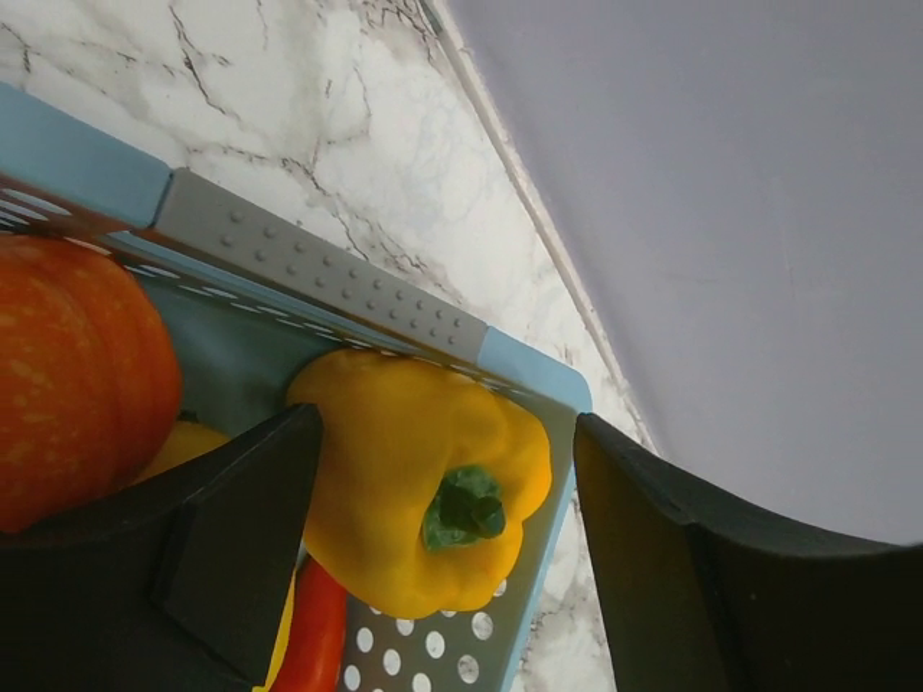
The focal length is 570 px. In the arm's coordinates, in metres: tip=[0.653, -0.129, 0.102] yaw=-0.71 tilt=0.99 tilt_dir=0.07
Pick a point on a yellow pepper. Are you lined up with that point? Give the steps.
Yellow pepper: pixel (418, 476)
Going straight down, the gripper lands at: (441, 423)
Gap right in the image ≈ -0.013 m
Gap up in the image ≈ -0.008 m
Image right, in the arm's axes = (cos(yaw), sin(yaw)) = (cos(-0.71), sin(-0.71)) = (0.758, -0.652)
Image up, in the arm's axes = (-sin(yaw), cos(yaw)) = (0.652, 0.758)
Move = gap right * image right + gap up * image up = -0.013 * (0.758, -0.652) + (-0.008) * (0.652, 0.758) = (-0.015, 0.002) m
Goal = tip + move = (0.653, -0.129) + (-0.015, 0.002) = (0.638, -0.127) m
Distance to move = sqrt((-0.015)^2 + 0.002^2) = 0.015 m
Lined up (within 0.02 m)? 0.015 < 0.02, so yes
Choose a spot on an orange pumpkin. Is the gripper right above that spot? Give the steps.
Orange pumpkin: pixel (72, 375)
Going straight down, the gripper lands at: (441, 423)
Gap right in the image ≈ -0.079 m
Gap up in the image ≈ 0.030 m
Image right, in the arm's axes = (cos(yaw), sin(yaw)) = (cos(-0.71), sin(-0.71)) = (0.758, -0.652)
Image up, in the arm's axes = (-sin(yaw), cos(yaw)) = (0.652, 0.758)
Move = gap right * image right + gap up * image up = -0.079 * (0.758, -0.652) + 0.030 * (0.652, 0.758) = (-0.040, 0.074) m
Goal = tip + move = (0.653, -0.129) + (-0.040, 0.074) = (0.613, -0.055) m
Distance to move = sqrt((-0.040)^2 + 0.074^2) = 0.084 m
Lined up (within 0.02 m)? 0.084 >= 0.02, so no
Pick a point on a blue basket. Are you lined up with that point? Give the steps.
Blue basket: pixel (87, 162)
Going straight down, the gripper lands at: (441, 423)
Gap right in the image ≈ -0.074 m
Gap up in the image ≈ 0.062 m
Image right, in the arm's axes = (cos(yaw), sin(yaw)) = (cos(-0.71), sin(-0.71)) = (0.758, -0.652)
Image up, in the arm's axes = (-sin(yaw), cos(yaw)) = (0.652, 0.758)
Move = gap right * image right + gap up * image up = -0.074 * (0.758, -0.652) + 0.062 * (0.652, 0.758) = (-0.016, 0.095) m
Goal = tip + move = (0.653, -0.129) + (-0.016, 0.095) = (0.637, -0.034) m
Distance to move = sqrt((-0.016)^2 + 0.095^2) = 0.096 m
Lined up (within 0.02 m)? 0.096 >= 0.02, so no
